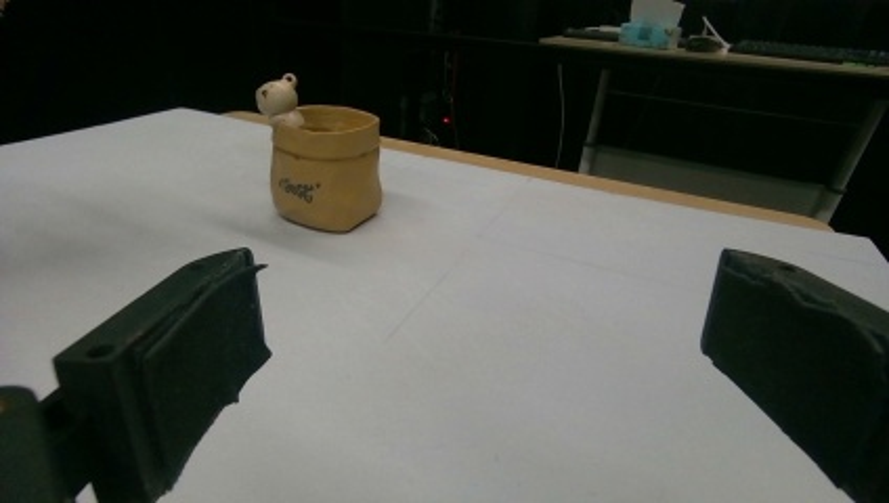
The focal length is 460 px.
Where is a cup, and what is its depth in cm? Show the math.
Pixel: (323, 168)
Edges: (271, 168), (378, 168)
Apparent span = 378 - 271 = 107 px
True span ≈ 7.8 cm
Depth = focal length * true span / apparent span = 460 * 7.8 / 107 = 33.5 cm
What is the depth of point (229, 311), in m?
0.076
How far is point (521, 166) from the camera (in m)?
0.552
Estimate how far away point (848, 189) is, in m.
1.364
